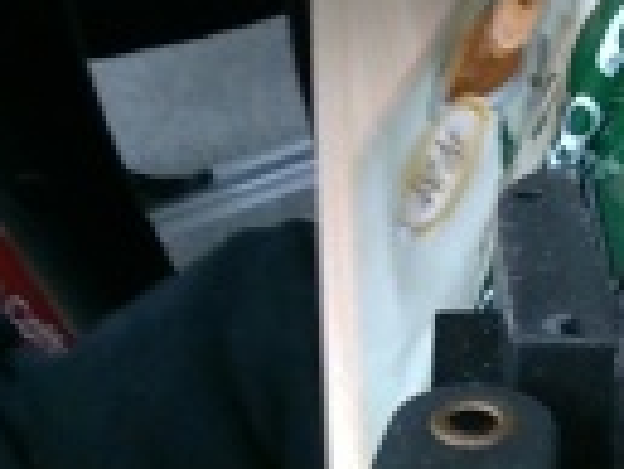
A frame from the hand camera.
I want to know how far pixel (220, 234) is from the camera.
approx. 4.5 feet

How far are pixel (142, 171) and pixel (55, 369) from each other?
approx. 3.8 feet

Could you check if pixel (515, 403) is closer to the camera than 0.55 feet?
yes

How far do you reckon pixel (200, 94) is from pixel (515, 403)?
approx. 4.9 feet

